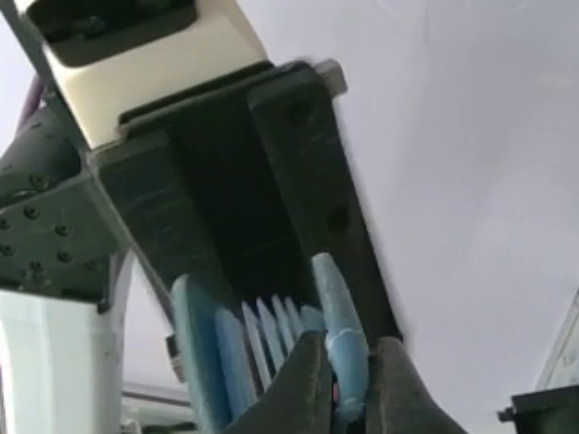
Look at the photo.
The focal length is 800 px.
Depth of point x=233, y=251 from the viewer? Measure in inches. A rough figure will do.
About 9 inches

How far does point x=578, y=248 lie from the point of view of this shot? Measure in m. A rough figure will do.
About 0.73 meters

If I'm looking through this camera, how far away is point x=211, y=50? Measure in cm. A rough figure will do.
About 23 centimeters

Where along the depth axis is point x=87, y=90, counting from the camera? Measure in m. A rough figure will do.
About 0.23 meters

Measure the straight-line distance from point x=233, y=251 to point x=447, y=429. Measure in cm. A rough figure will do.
About 15 centimeters

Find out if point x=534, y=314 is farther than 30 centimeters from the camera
Yes

